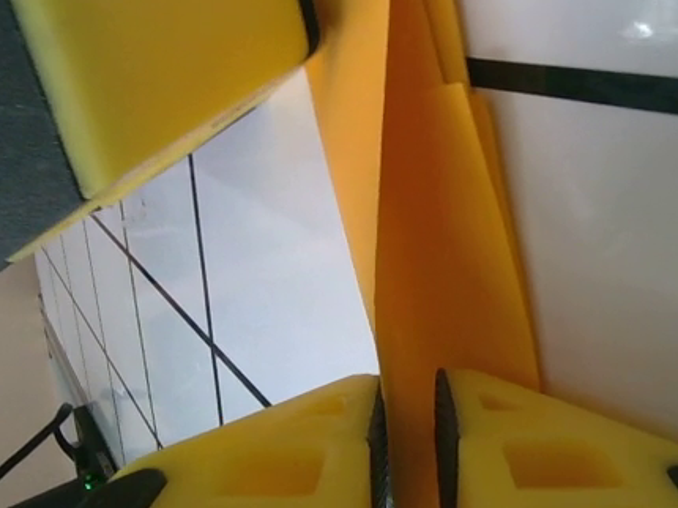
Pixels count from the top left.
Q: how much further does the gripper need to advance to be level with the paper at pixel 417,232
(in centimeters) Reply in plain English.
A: The paper at pixel 417,232 is 1.2 cm ahead.
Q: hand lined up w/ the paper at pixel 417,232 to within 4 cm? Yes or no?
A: Yes.
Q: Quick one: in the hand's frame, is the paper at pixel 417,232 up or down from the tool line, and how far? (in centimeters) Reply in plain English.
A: Move 2.3 cm up.
